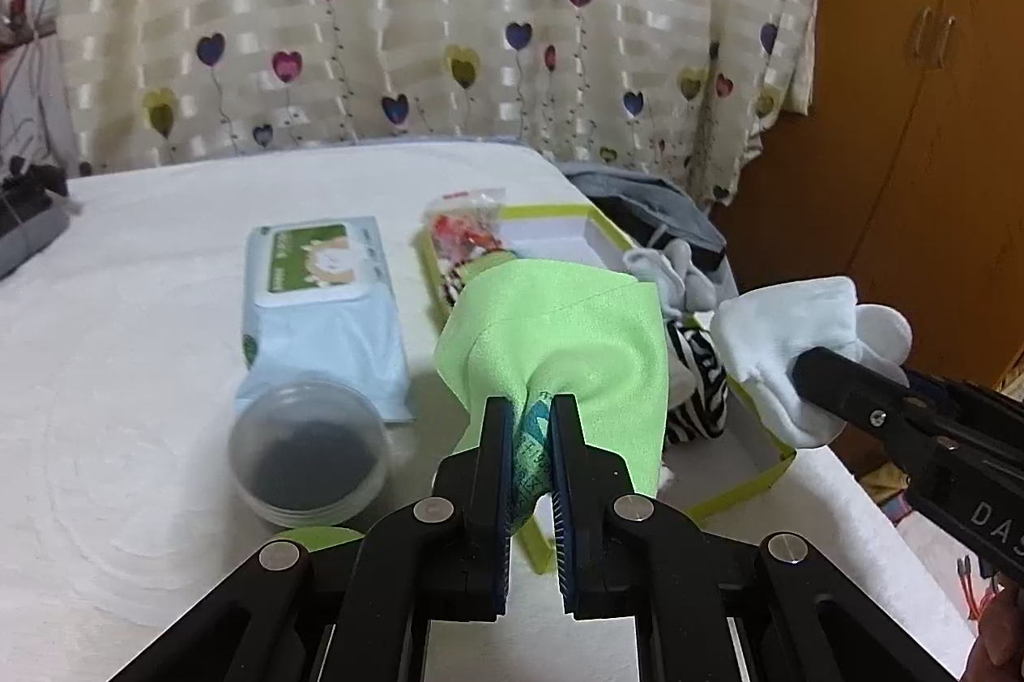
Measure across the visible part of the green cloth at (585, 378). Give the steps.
Actual size ≈ 6.2 cm
Edge pixels: (464, 407), (666, 360)
Size in the image = √((666 − 464)² + (407 − 360)²) = 207 px
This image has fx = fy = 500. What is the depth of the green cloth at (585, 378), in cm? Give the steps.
Depth = focal length × actual size ÷ size in the image = 500 × 6.2 ÷ 207 = 15.0 cm
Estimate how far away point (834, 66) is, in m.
0.794
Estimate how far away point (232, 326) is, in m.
0.301
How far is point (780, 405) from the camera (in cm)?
15.9
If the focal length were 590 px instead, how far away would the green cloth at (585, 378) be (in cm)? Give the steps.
Depth = focal length × actual size ÷ size in the image = 590 × 6.2 ÷ 207 = 17.7 cm
